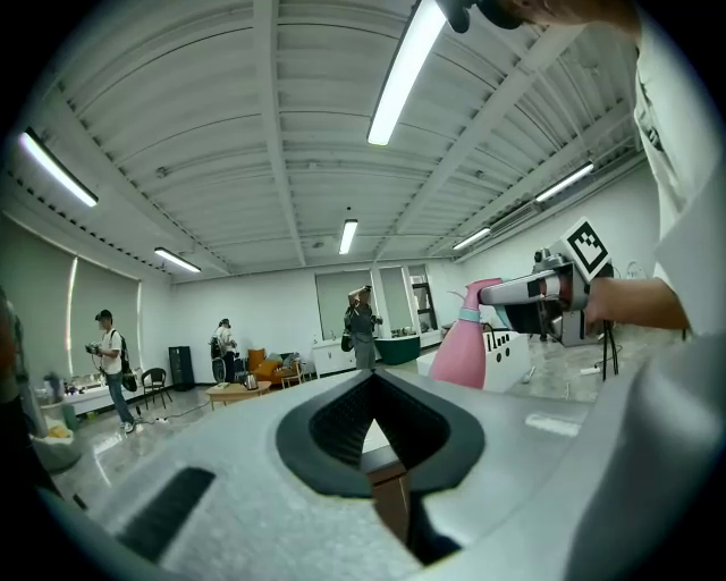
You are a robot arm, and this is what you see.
[request] Point (415, 345) and point (374, 297): distance in centimetres? Just the number.
[reply] 165
[request] What depth would a depth sensor at the camera report for point (255, 275) in centimetres? Just the number.
[reply] 397
[request] For this image, determine the depth of point (374, 297). Give it in centimetres. Just the number.
[reply] 468
[request] What's the difference between how far point (228, 277) is and how far point (356, 177) is from the camera in centimetres? Just the number.
[reply] 178
[request] is point (415, 345) further away than 700 cm from cam
Yes or no?
[reply] no
